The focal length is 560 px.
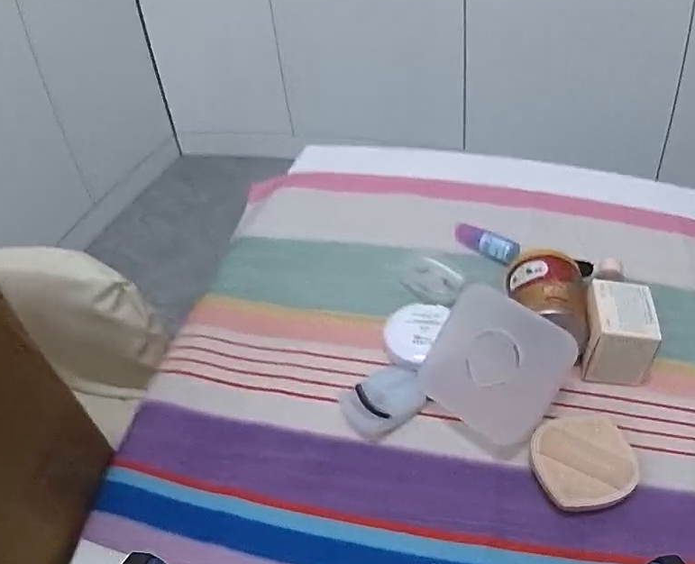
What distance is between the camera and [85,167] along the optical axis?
4.442ft

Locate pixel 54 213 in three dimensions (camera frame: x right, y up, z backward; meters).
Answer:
(-0.753, 0.209, -1.286)

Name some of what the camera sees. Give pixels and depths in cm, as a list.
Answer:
- translucent plastic lid (495, 363): 31.8 cm

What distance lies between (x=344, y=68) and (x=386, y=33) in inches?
5.87

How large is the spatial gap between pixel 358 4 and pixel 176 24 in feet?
1.76

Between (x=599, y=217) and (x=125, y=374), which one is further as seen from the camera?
(x=599, y=217)

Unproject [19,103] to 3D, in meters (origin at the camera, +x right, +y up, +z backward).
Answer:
(-0.772, 0.463, -1.102)

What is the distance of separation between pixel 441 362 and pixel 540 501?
0.345 feet

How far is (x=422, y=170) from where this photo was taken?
571 mm

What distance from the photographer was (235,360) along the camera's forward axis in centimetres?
40.5

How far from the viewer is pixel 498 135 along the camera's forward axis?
126.2 centimetres

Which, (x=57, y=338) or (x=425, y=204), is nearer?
(x=57, y=338)

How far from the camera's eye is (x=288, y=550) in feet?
0.95

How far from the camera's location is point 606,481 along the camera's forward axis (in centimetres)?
27.8

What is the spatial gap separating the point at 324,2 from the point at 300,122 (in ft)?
1.18

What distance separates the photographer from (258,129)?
1.53 m

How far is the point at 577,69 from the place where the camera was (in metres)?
1.07

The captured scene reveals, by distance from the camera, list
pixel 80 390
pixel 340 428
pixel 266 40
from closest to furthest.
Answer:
pixel 340 428 < pixel 80 390 < pixel 266 40
